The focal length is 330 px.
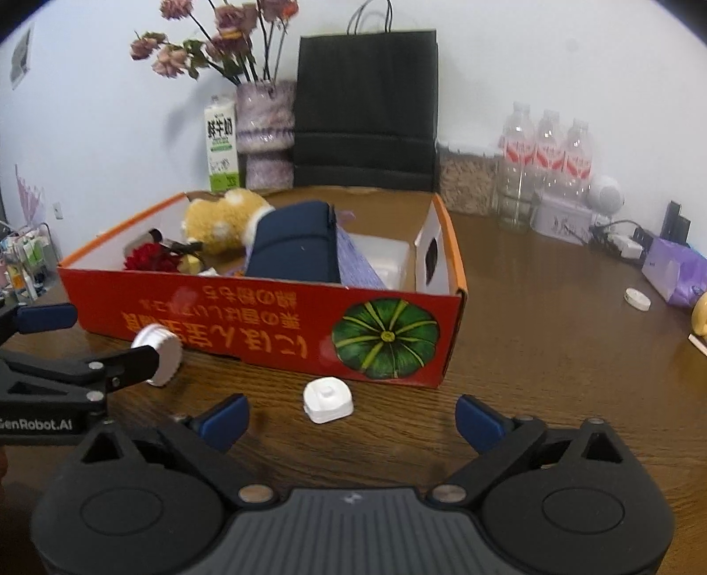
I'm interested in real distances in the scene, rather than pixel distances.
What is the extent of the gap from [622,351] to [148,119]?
1158 millimetres

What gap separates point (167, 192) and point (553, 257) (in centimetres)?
98.3

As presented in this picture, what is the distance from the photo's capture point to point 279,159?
59.0 centimetres

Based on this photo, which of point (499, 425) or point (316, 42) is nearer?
point (499, 425)

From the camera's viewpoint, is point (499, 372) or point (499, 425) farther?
point (499, 372)

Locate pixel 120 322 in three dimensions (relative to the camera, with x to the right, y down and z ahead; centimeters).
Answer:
(-19.0, 0.2, 21.9)

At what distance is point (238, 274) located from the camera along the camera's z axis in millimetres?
327

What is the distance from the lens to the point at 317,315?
17.9 cm

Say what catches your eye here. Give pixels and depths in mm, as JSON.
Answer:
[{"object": "wooden table", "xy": [553, 345], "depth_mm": 241}, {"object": "small white square cap", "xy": [328, 399], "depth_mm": 184}]

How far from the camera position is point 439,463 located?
0.160m

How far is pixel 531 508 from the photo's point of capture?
47mm

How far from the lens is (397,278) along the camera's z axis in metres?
0.263

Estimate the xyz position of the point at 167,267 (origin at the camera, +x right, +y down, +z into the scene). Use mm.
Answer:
(-181, -50, 280)

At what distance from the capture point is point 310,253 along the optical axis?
222 millimetres

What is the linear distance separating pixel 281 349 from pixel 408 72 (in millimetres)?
493

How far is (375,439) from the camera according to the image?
174mm

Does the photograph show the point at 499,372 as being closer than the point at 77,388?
No

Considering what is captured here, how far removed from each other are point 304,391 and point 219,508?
14.1 centimetres
